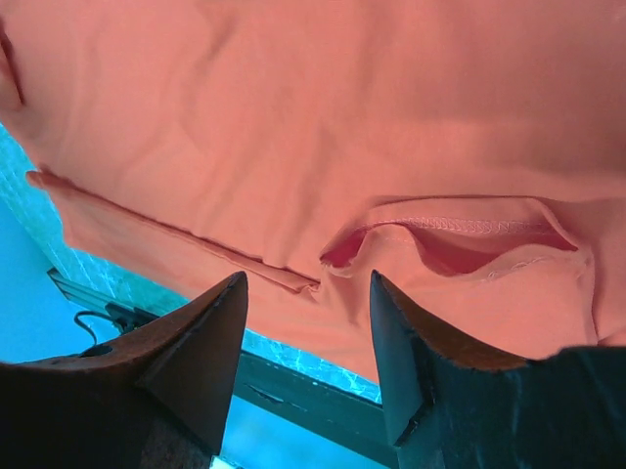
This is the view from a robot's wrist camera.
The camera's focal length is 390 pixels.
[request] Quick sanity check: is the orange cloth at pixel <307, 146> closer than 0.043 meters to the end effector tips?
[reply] Nope.
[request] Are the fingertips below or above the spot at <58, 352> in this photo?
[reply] Above.
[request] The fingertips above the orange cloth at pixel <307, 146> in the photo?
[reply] Nope.
